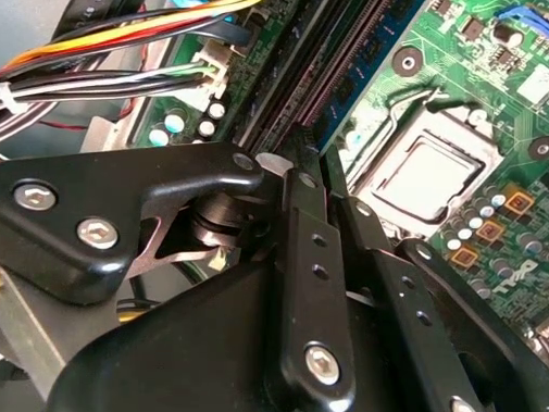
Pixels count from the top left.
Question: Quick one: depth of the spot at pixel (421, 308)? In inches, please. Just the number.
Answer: 3.6

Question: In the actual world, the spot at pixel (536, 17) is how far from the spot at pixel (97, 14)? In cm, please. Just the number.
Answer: 14.0

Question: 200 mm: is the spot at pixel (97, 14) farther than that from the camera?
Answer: no

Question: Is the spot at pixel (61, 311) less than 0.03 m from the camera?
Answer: no

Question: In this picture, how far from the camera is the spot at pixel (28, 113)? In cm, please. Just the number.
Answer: 12.8

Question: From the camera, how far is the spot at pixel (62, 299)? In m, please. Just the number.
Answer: 0.072

